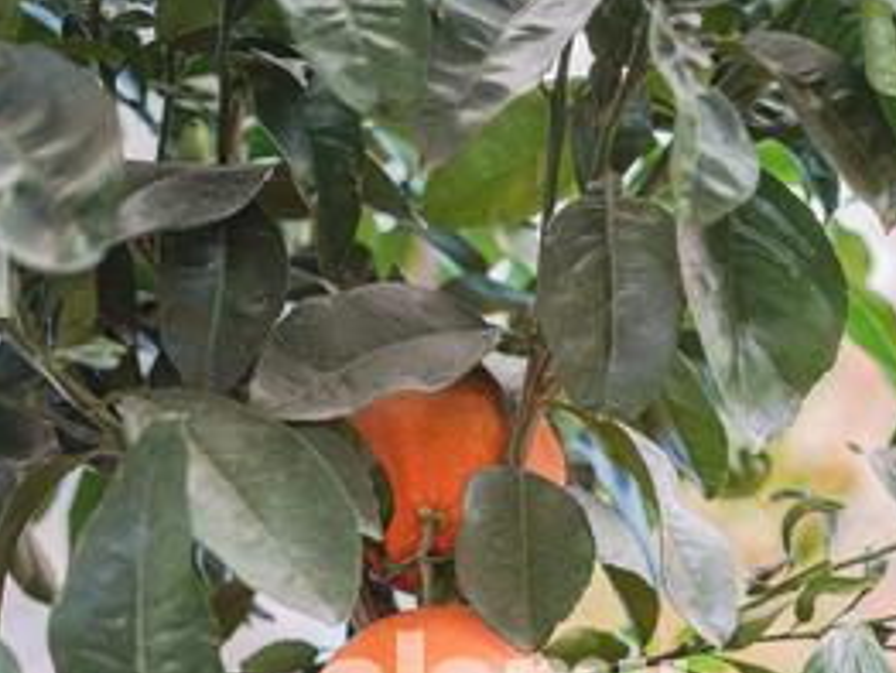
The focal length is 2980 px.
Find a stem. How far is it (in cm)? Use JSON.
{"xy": [545, 223], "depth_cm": 87.3}
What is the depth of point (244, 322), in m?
0.874
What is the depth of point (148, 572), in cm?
75.7
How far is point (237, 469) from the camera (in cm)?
81.9
